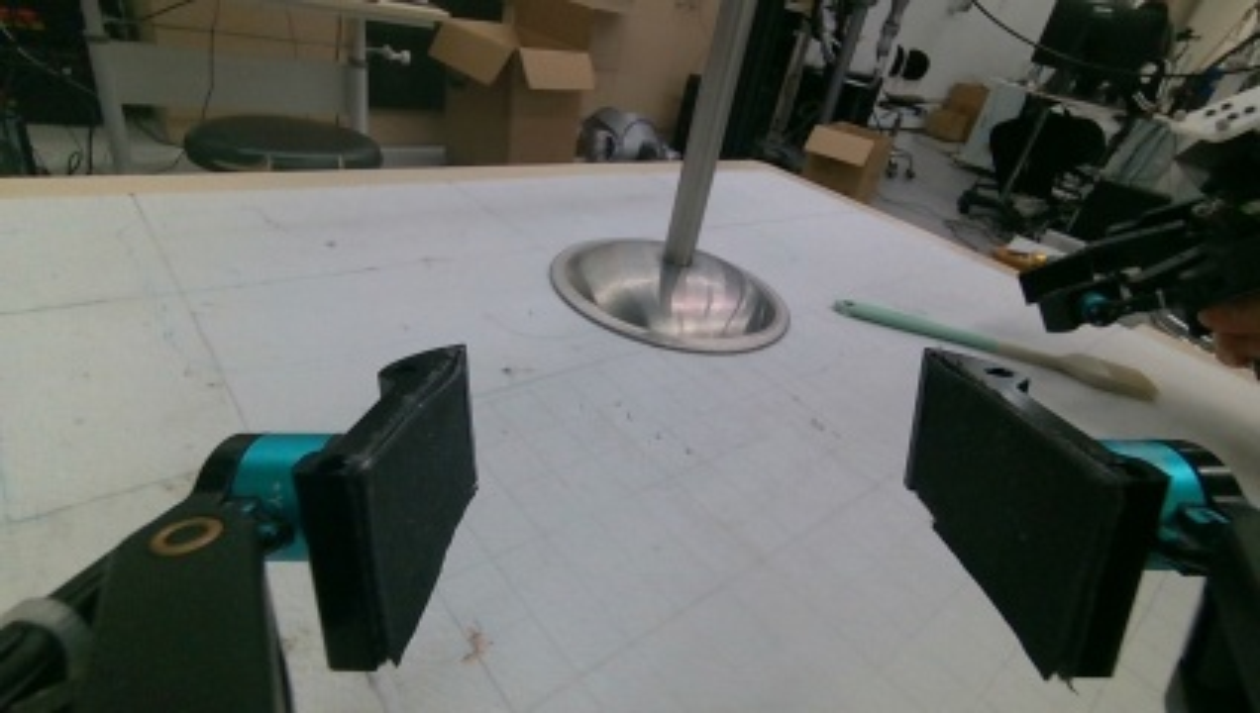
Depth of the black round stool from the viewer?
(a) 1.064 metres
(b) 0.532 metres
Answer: (a) 1.064 metres
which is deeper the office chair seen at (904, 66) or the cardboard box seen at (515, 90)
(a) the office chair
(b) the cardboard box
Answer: (a) the office chair
